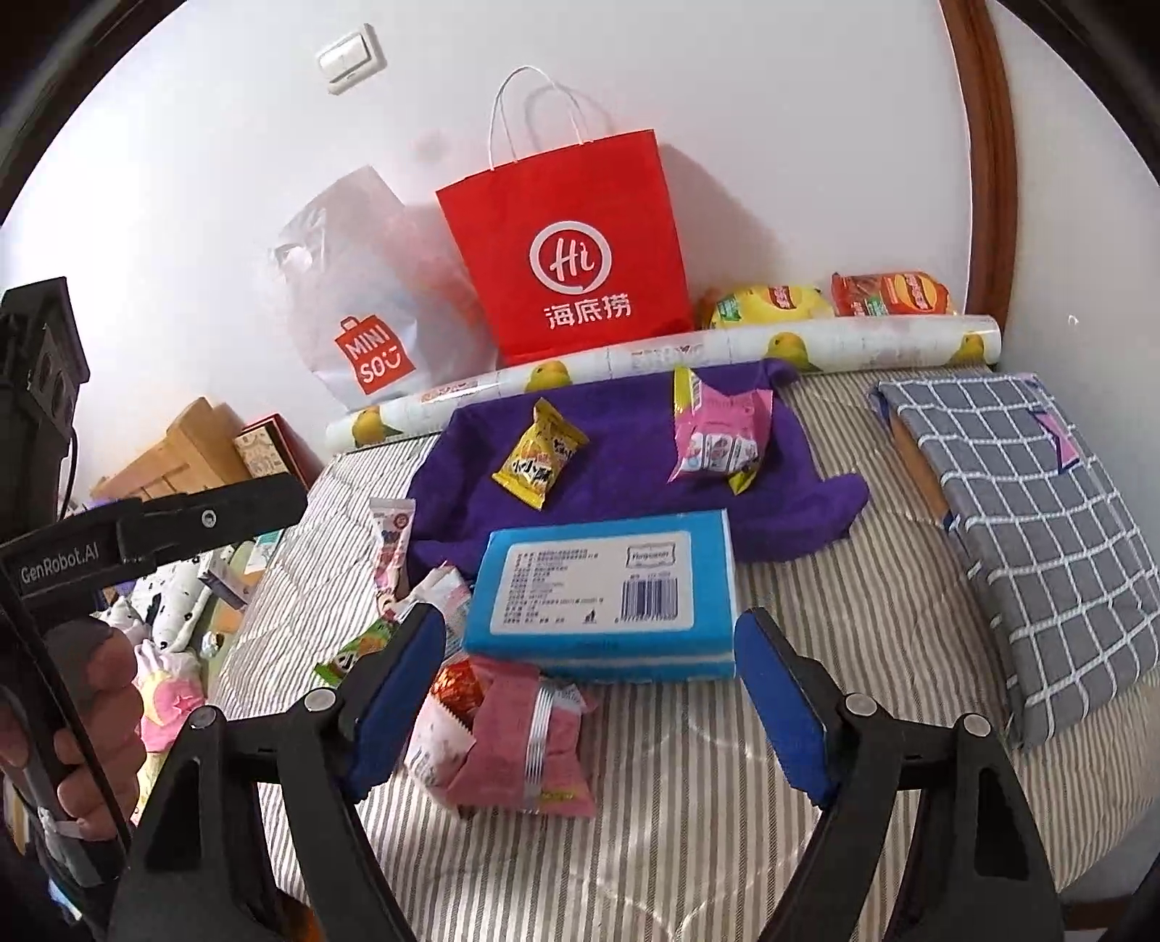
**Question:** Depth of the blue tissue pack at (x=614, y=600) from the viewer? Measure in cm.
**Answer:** 23.8

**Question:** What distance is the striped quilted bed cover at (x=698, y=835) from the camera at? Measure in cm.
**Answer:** 18.3

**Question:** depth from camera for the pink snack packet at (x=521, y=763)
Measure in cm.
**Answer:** 19.8

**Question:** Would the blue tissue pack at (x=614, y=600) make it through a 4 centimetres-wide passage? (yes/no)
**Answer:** no

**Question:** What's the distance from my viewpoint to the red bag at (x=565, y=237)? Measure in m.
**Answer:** 0.399

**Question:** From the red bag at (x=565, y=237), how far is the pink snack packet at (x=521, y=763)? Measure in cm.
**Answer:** 44.4

